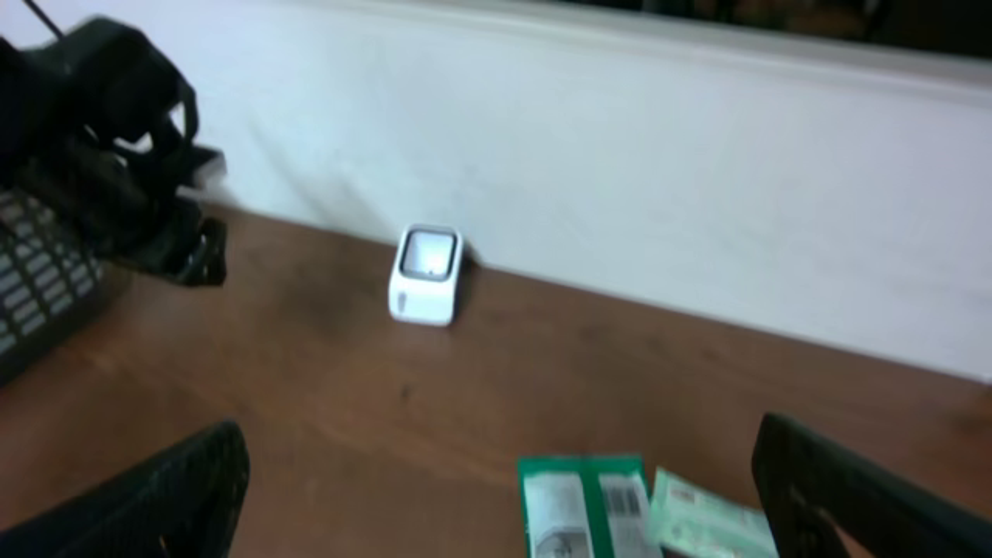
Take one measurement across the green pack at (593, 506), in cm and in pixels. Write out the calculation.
True size: about 12.7 cm
Edges: (525, 508), (647, 506)
Size in the image = sqrt((647 - 525)^2 + (508 - 506)^2) = 122 px
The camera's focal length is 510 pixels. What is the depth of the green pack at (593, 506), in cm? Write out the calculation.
Depth = focal length * true size / size in the image = 510 * 12.7 / 122 = 53.1 cm
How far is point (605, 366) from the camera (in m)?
0.671
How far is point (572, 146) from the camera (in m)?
0.649
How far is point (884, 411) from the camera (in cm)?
64.6
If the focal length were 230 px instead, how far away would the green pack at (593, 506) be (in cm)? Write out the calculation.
Depth = focal length * true size / size in the image = 230 * 12.7 / 122 = 23.9 cm
